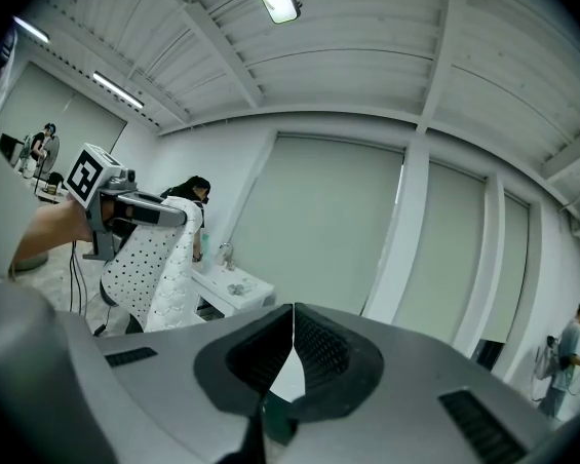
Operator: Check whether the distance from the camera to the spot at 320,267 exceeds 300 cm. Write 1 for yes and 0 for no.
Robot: 0
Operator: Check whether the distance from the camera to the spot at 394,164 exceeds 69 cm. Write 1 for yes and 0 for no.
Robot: 1
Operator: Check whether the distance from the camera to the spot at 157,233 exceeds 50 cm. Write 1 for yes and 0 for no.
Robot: 0
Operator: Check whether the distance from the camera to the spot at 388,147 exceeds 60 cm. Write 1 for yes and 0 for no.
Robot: 1
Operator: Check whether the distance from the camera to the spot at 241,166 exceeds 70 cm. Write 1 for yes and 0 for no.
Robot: 1
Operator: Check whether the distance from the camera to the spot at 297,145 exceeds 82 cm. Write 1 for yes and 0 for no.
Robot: 1
